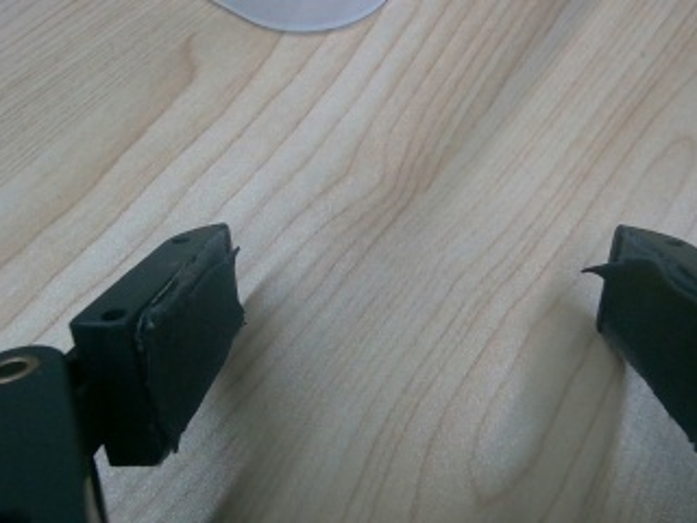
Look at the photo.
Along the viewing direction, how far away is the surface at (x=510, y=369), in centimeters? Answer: roughly 9.7 cm
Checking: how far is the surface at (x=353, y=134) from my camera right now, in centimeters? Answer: roughly 12.5 cm
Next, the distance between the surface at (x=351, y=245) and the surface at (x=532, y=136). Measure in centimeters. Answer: roughly 5.7 cm
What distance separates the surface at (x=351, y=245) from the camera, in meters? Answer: roughly 0.111 m
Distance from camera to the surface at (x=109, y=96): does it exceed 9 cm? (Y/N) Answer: Y
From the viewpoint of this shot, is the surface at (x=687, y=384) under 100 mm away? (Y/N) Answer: Y
